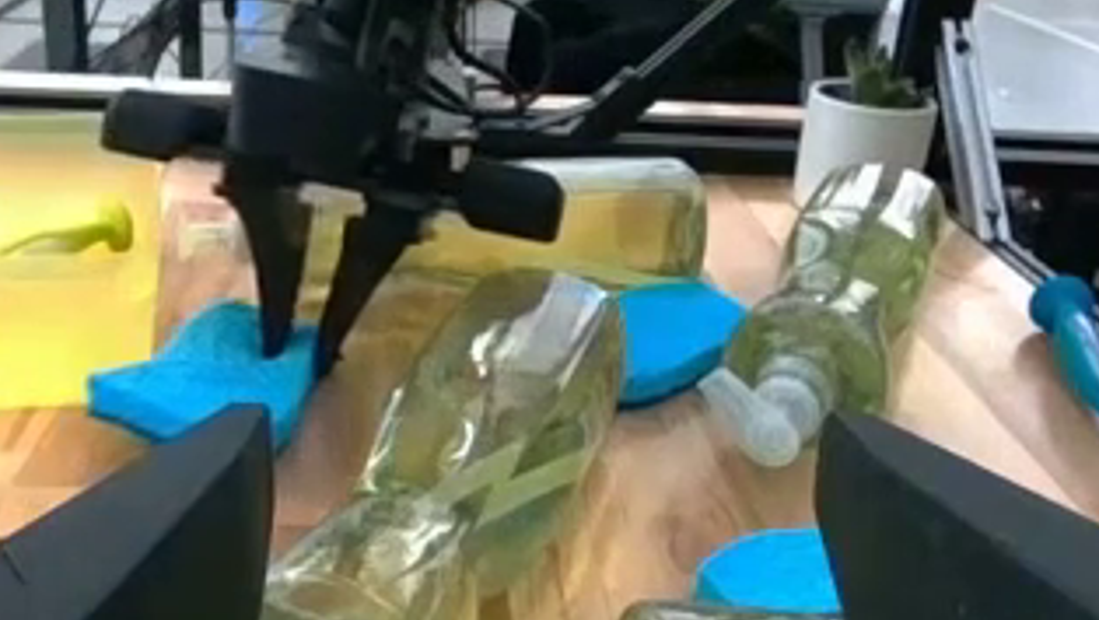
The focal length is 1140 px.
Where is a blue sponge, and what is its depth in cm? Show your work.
Pixel: (159, 397)
Edges: (132, 367), (313, 378)
Size in pixels = sqrt((313 - 132)^2 + (378 - 367)^2) = 181 px
Real size: about 7.2 cm
Distance from the camera = focal length * real size / size in pixels = 1140 * 7.2 / 181 = 45.3 cm
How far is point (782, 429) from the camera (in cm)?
44.2
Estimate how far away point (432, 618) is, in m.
0.30
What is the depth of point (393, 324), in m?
0.55
